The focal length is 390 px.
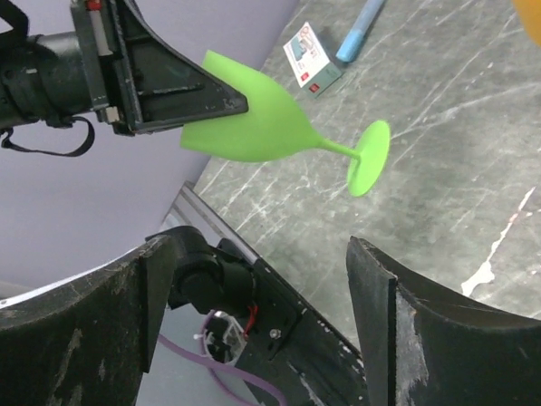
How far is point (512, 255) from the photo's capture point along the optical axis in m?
0.33

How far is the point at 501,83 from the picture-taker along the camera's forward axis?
0.39m

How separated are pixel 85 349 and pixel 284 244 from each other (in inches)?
17.57

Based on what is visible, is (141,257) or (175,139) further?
(175,139)

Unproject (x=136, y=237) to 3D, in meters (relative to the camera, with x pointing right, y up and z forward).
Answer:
(-0.256, -0.066, 0.752)

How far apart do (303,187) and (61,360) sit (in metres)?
0.47

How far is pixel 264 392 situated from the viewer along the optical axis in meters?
0.46

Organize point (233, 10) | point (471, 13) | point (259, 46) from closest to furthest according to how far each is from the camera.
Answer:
point (471, 13) → point (233, 10) → point (259, 46)

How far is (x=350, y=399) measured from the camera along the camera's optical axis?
38.6cm

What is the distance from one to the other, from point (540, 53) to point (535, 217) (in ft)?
0.54

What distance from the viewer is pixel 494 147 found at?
0.37 meters

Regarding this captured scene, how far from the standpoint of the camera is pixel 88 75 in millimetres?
254

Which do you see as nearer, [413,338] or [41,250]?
[413,338]

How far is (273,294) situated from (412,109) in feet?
0.92

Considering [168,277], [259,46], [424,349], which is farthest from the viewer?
[259,46]

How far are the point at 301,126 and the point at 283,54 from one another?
40.1 cm

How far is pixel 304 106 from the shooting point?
1.937 feet

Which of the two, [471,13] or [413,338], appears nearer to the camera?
[413,338]

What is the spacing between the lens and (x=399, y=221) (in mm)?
417

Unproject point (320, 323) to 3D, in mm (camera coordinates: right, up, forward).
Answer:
(56, -135, 442)

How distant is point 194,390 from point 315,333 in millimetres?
215

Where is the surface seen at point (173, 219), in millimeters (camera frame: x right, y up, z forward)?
(-183, -31, 744)

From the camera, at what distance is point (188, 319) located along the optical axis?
1.994 ft
